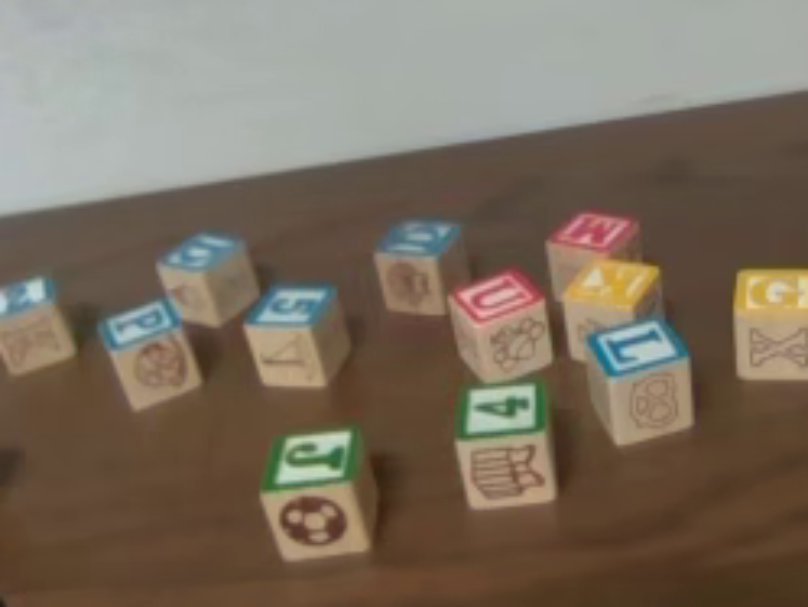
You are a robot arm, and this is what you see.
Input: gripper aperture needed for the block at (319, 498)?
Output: 35 millimetres.
